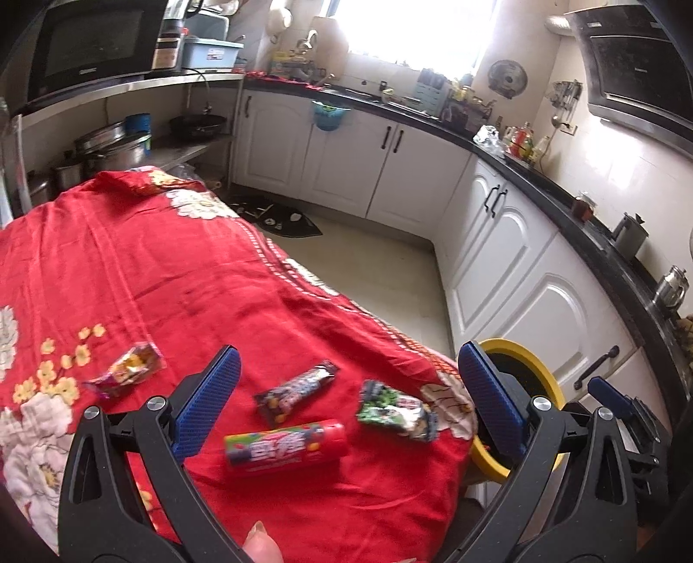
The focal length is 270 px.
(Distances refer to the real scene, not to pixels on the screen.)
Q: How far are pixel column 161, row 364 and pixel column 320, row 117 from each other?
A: 1.22 m
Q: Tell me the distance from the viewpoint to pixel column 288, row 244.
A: 1.32 m
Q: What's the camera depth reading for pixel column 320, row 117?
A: 1.09 m
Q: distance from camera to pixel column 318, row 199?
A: 1.48 m
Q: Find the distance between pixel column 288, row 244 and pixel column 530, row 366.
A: 1.17 m
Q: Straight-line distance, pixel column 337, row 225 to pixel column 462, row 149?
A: 0.83 m
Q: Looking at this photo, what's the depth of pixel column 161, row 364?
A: 0.19 m
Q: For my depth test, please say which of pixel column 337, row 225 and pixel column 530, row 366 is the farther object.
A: pixel column 337, row 225
